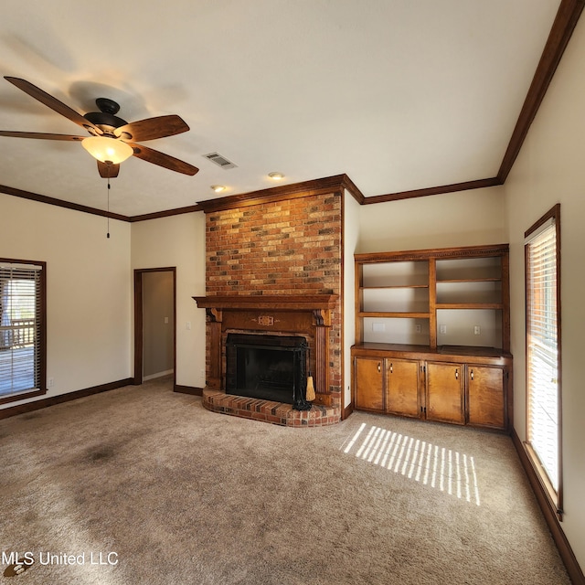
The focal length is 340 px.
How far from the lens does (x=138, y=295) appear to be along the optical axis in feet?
18.9

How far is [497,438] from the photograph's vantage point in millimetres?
3438

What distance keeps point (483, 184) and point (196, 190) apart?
354 cm

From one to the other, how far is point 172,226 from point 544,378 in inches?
198

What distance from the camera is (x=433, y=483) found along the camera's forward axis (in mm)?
2611

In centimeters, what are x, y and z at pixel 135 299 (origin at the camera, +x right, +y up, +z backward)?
(-268, -12, -573)

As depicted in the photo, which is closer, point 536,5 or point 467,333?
point 536,5

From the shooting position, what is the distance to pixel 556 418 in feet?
6.83

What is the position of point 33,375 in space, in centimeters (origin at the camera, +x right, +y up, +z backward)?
(-345, -110, -447)

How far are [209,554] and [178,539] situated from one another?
25 centimetres

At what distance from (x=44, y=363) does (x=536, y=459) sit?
560 cm

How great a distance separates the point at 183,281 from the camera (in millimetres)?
5254

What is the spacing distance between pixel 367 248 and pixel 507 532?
3.38 m

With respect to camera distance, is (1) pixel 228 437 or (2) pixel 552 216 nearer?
(2) pixel 552 216

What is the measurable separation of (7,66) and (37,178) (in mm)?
2242

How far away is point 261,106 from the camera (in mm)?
2443

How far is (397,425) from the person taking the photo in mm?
3803

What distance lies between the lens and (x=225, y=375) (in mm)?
4590

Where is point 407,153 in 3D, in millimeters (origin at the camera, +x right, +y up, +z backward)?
(1109, 1347, -3244)

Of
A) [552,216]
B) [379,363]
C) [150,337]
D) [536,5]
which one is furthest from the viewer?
[150,337]

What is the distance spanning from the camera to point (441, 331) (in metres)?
4.27

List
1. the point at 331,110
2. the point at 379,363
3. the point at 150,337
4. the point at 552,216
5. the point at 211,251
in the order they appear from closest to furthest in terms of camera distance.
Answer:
the point at 552,216 < the point at 331,110 < the point at 379,363 < the point at 211,251 < the point at 150,337

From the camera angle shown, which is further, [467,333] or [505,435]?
[467,333]
